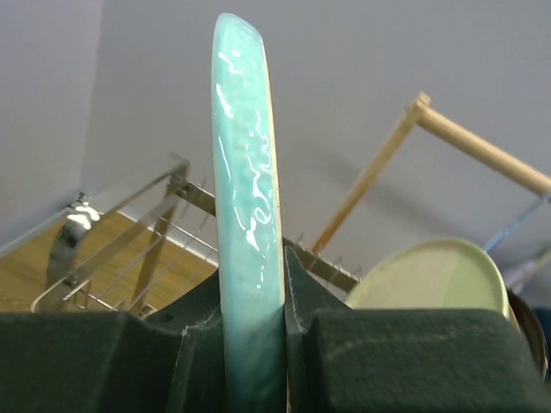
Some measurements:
(1) Find the depth of the point at (231,30).
Solution: Approximately 92 millimetres.
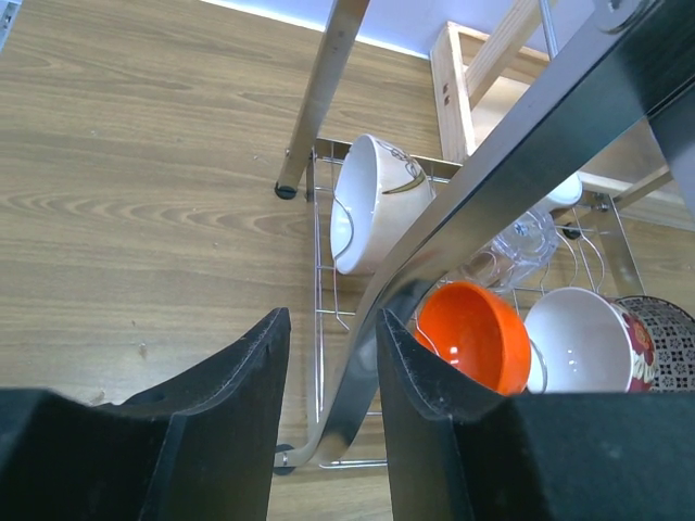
(2) Find the depth of the point at (37,376).
Solution: Approximately 317 millimetres.
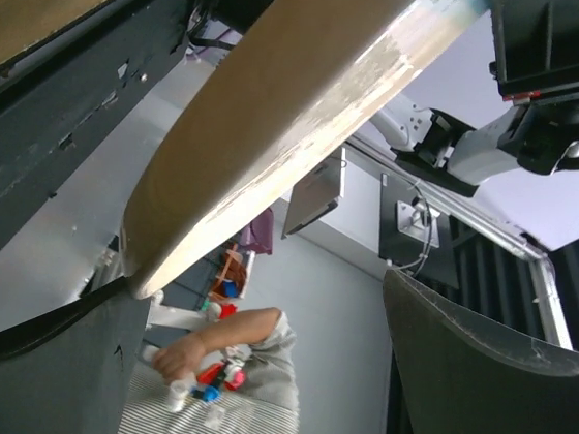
(3) Find the depth of the point at (327,164).
Solution: Approximately 1090 millimetres.
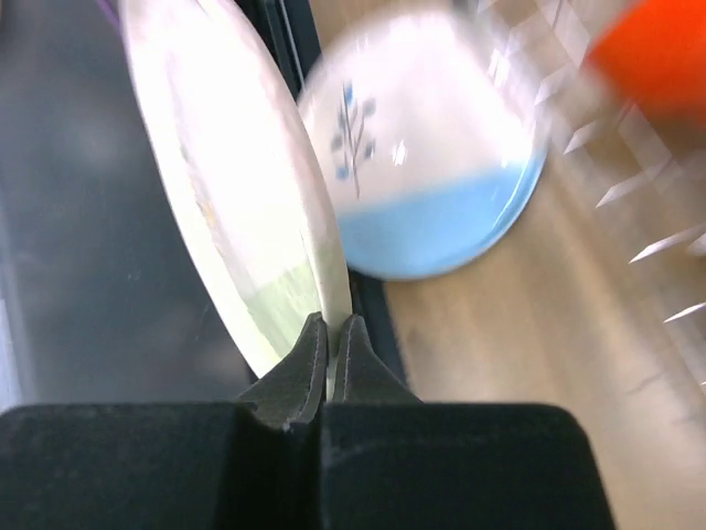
(4) Find the depth of the point at (359,21).
Solution: Approximately 356 millimetres.
